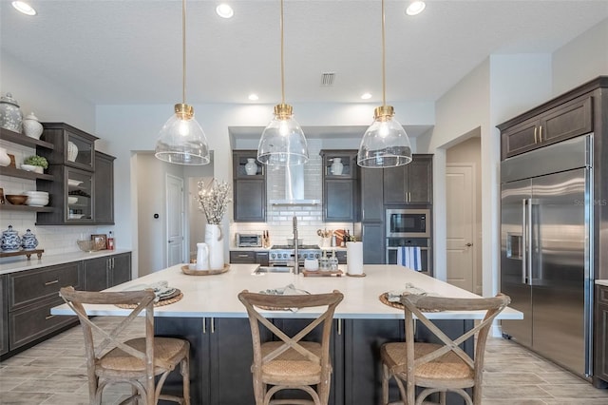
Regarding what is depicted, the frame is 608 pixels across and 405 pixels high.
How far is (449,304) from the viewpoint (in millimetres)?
1320

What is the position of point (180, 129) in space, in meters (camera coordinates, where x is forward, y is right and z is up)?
(2.02, -0.85, 0.50)

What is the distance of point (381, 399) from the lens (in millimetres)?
1803

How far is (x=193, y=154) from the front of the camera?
2121mm

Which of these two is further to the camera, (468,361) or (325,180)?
(325,180)

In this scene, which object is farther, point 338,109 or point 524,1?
point 338,109

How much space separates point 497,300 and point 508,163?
2.38m

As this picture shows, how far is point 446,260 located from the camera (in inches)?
190

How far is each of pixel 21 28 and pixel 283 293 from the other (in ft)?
11.8

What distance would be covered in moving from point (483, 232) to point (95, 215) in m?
5.22

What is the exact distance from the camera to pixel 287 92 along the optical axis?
428 centimetres

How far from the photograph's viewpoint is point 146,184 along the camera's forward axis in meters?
6.07

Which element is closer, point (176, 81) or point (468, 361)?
point (468, 361)

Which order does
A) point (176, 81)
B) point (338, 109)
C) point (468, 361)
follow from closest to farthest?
point (468, 361)
point (176, 81)
point (338, 109)

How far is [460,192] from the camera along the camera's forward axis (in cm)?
549

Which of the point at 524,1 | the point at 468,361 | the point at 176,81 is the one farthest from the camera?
the point at 176,81

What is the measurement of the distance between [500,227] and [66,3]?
15.5ft

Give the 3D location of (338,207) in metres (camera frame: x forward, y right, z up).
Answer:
(5.05, 0.59, -0.09)

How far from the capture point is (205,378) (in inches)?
71.6

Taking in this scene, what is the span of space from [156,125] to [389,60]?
3.65 metres

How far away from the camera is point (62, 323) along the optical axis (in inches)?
134

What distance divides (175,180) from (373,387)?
6.11 m

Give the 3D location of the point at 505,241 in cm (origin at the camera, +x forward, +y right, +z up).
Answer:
(317, 216, -41)
